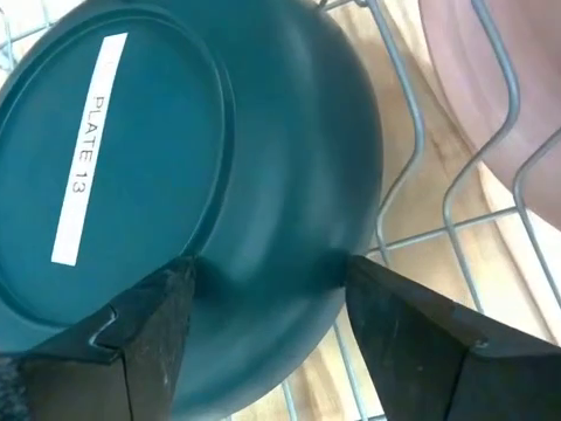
Operator: To get the tool pointing straight at the white label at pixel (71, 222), which way do I go and by how much? A rough figure will do.
Robot: left: 3 inches; up: 0 inches
Operator: How big is the sideways gap from the hand to the dark teal plate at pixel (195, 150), and which way? A rough figure will do.
Robot: left: 1 inch
Operator: Looking down the gripper's axis, how far ahead of the tips is the white label? A rough figure will do.
Robot: ~1 inch
